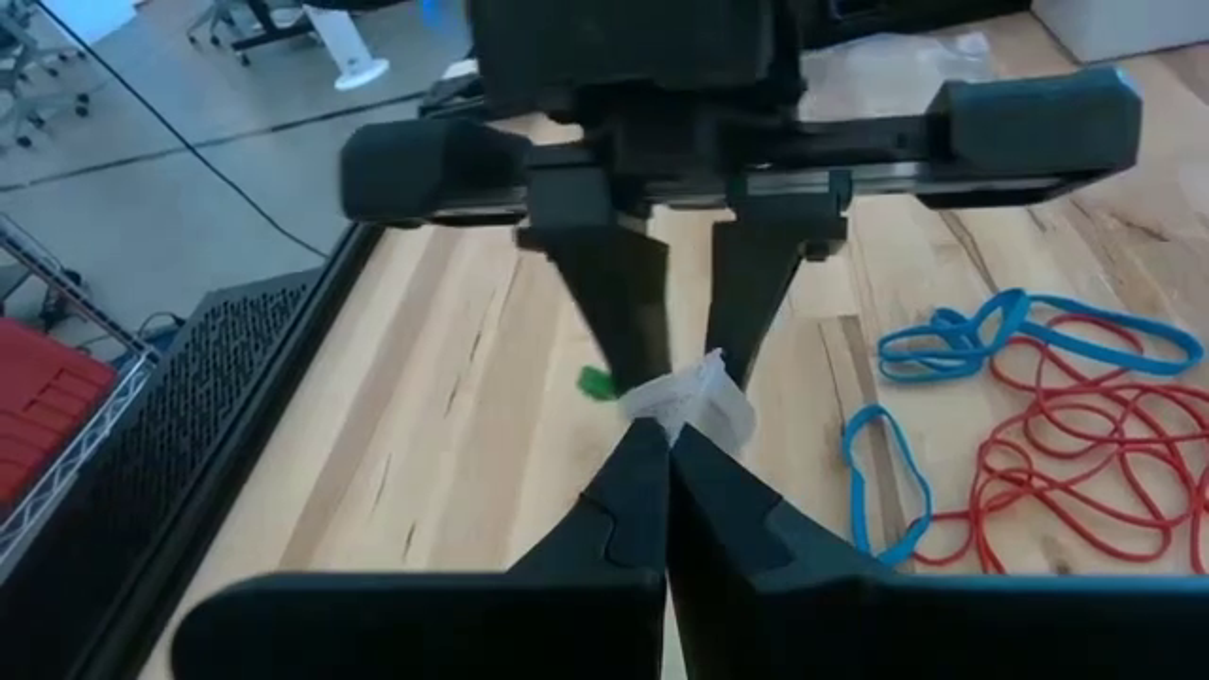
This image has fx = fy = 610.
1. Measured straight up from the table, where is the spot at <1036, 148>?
17 centimetres
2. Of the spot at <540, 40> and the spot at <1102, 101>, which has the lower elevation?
the spot at <1102, 101>
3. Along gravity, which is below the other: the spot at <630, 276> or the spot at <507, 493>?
the spot at <507, 493>
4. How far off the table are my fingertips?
16 centimetres
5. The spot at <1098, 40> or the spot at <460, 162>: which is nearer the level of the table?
the spot at <1098, 40>
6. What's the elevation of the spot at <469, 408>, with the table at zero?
0 centimetres
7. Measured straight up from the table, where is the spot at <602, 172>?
18 centimetres
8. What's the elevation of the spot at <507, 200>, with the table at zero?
17 centimetres
